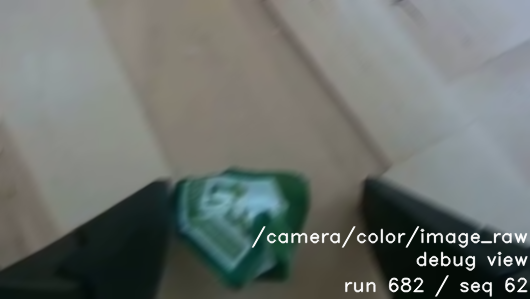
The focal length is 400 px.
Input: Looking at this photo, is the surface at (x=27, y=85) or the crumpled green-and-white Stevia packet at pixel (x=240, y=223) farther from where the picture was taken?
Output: The surface at (x=27, y=85) lies farther out.
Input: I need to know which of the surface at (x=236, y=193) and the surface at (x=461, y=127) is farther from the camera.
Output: The surface at (x=461, y=127) is further away.
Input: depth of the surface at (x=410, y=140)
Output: That's 11.9 centimeters.
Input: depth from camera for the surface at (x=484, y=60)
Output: It's about 12.8 centimeters away.
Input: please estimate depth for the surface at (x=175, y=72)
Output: Its depth is about 12.3 centimeters.
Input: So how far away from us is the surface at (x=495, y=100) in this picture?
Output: Roughly 12.4 centimeters from the viewpoint.
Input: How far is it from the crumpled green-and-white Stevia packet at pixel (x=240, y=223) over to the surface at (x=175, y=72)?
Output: 5.7 centimeters or so.
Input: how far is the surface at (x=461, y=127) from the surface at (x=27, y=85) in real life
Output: Straight line: 13.5 centimeters.
